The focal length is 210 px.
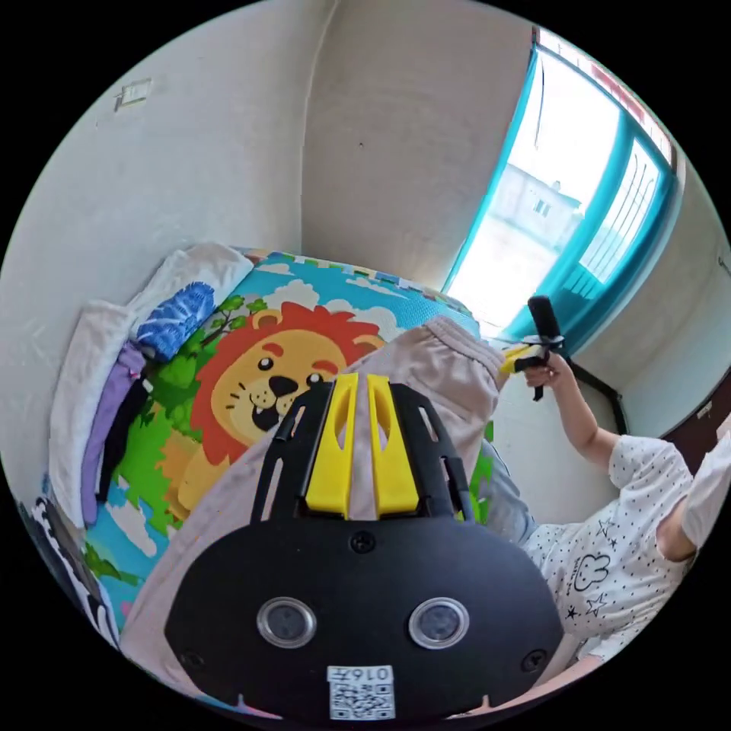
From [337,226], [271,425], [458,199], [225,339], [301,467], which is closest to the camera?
[301,467]

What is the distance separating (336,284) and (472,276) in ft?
4.596

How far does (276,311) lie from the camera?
51.4 cm

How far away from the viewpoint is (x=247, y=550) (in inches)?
1.59

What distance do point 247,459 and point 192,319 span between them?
38.1cm

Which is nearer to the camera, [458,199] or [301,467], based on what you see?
[301,467]

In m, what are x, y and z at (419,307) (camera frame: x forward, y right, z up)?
(0.593, 0.145, 0.191)

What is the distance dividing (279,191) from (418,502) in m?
1.620

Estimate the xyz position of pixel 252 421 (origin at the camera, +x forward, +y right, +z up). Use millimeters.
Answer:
(362, -217, -89)

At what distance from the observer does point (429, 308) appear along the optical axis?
1.975ft

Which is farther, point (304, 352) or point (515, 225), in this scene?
point (515, 225)

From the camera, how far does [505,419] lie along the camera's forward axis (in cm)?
123.5

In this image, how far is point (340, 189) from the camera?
1.118 m

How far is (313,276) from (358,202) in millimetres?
1035

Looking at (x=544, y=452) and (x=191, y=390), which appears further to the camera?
(x=544, y=452)

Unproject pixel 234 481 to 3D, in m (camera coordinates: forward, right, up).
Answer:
(0.282, -0.216, -0.174)

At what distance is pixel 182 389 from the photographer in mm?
364

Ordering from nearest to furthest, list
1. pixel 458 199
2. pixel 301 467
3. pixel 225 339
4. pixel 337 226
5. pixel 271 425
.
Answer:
pixel 301 467 → pixel 271 425 → pixel 225 339 → pixel 458 199 → pixel 337 226

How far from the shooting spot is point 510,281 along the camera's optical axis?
142.7 centimetres

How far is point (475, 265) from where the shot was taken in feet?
4.687

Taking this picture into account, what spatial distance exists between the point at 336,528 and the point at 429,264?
1687mm

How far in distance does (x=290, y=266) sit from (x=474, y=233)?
49.02 inches

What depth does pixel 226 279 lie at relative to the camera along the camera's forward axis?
0.501 m
